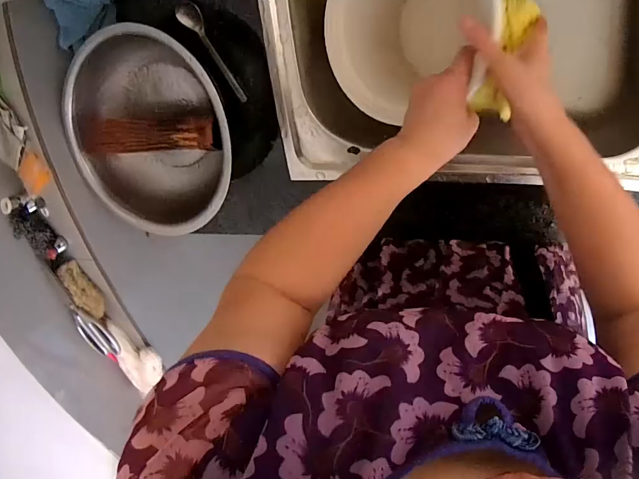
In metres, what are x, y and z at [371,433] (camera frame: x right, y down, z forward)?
(0.026, 0.108, 0.200)

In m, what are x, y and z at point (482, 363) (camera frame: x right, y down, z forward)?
(0.106, 0.083, 0.236)

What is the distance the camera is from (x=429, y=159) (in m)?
0.357

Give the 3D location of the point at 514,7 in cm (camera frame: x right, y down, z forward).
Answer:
(19.1, -24.3, 31.9)

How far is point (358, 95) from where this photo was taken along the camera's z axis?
45.7 centimetres

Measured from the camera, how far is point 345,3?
16.90 inches

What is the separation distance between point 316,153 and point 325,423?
358 millimetres

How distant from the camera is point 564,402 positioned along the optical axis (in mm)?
185

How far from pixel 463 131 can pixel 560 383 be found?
0.245m

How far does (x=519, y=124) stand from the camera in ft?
1.014

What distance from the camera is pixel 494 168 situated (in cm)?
43.1

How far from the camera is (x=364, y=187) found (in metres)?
0.368

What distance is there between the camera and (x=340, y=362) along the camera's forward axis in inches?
9.66

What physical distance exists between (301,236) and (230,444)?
0.698 feet

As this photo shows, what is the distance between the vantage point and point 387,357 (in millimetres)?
243
